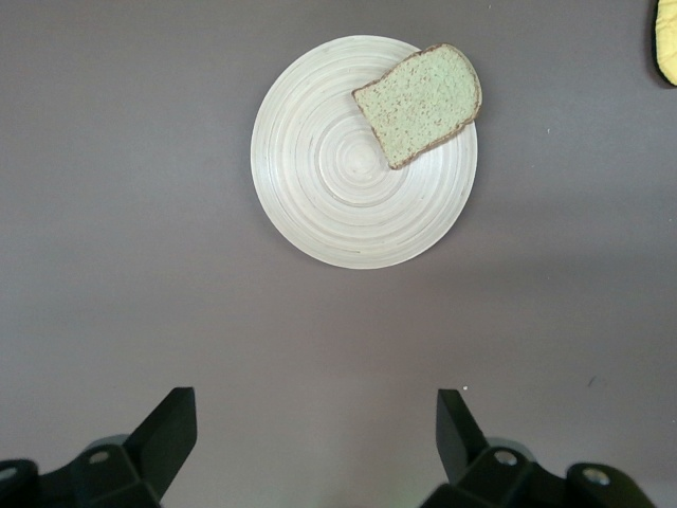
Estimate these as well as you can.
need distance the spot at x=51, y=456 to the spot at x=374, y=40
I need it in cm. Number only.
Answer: 85.6
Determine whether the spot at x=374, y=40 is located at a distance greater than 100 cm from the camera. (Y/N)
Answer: N
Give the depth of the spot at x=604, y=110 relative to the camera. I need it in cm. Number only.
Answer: 54.4
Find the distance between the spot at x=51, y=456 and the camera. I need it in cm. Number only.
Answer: 71.5
